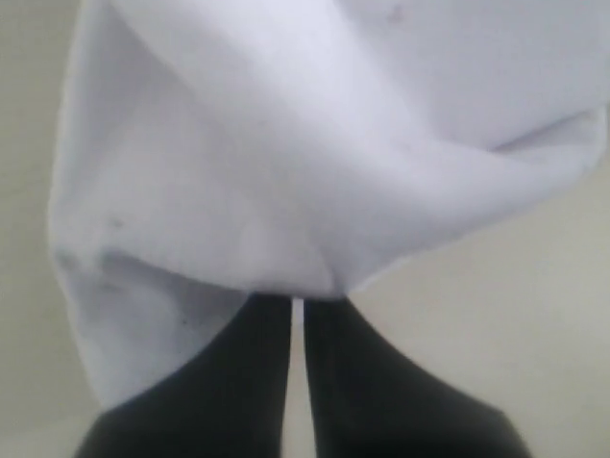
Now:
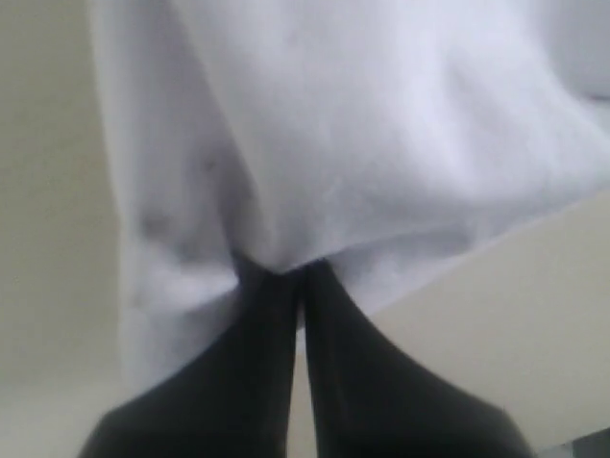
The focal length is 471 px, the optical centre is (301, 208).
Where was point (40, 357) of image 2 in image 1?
out of view
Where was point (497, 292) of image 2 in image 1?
hidden
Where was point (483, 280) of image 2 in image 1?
hidden
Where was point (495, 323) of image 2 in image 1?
hidden
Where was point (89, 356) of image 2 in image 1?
out of view
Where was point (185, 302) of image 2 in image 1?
hidden
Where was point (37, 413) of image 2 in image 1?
out of view
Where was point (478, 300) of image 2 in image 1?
hidden
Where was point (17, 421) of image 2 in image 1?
out of view
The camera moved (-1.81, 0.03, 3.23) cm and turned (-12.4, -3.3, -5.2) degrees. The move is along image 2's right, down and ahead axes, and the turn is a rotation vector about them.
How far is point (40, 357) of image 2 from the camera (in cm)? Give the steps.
In image 1: out of view, so can't triangulate
Depth ≈ 12.3 cm
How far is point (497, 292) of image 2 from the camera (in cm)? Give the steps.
In image 1: hidden, so can't triangulate
Depth ≈ 14.5 cm
